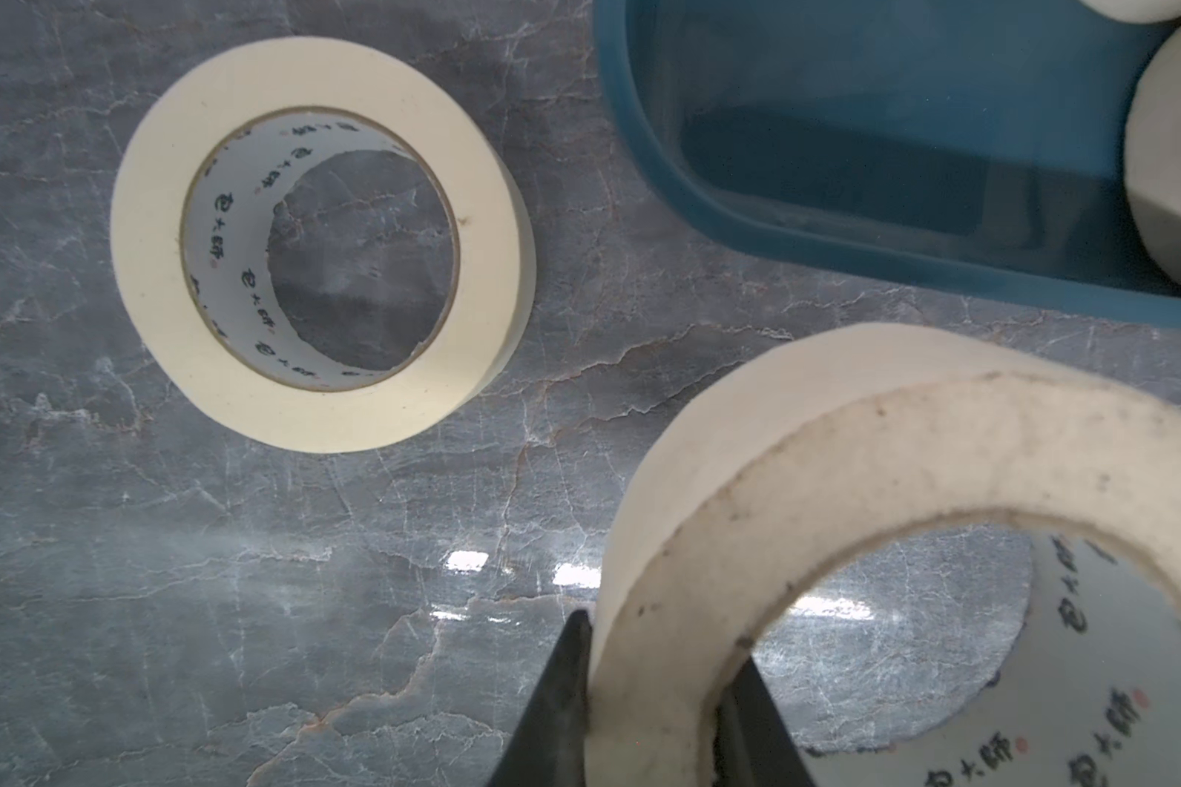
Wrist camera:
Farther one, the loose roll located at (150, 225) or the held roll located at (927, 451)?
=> The loose roll, by depth.
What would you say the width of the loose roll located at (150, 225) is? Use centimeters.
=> Around 11.6 cm, I'd say.
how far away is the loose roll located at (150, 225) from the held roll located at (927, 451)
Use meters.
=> Around 0.204 m.
